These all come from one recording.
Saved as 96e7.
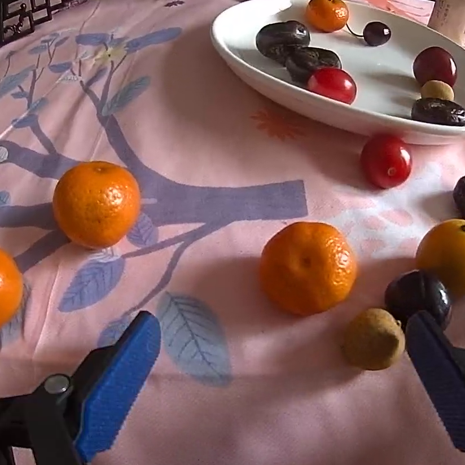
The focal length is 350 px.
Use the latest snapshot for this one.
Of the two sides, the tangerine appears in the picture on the right.
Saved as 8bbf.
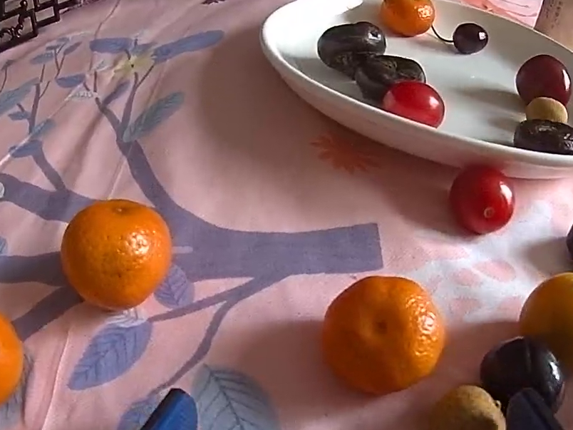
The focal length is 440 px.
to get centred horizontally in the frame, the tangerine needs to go left.
